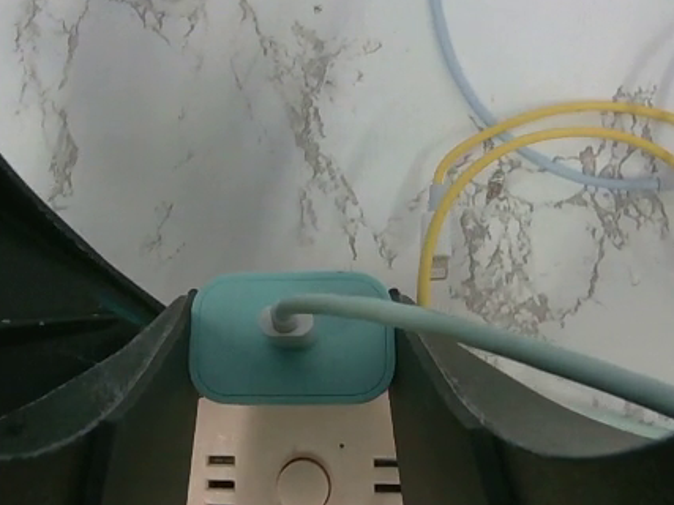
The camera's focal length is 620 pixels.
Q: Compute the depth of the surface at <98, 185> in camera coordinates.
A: 221 millimetres.
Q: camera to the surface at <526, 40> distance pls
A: 205 millimetres.
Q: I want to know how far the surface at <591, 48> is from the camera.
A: 202 millimetres.
